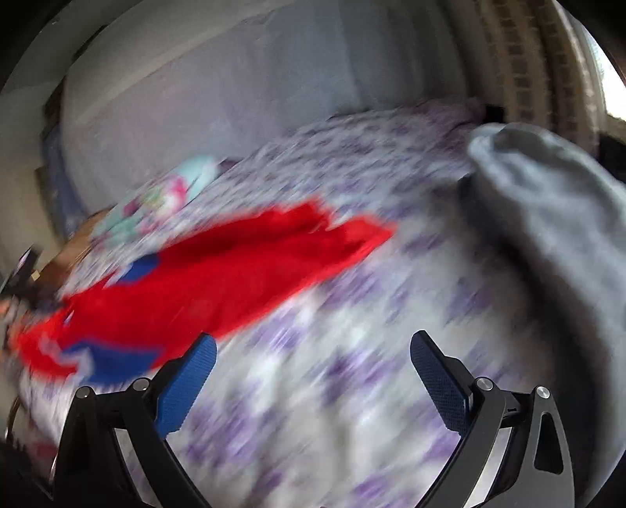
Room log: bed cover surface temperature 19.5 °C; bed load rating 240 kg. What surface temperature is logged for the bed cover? 19.5 °C
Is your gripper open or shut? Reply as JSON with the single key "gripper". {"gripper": "open"}
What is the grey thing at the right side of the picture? It is a piece of soft grey fabric, draped in a heap.
Find the depth of the bedspread at x=352, y=390. Round it. 6 in.
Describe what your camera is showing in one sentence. A gripper with two blue-padded fingers is held over a bed with a white and purple patterned cover, on which a red and blue cloth and other fabric items are lying.
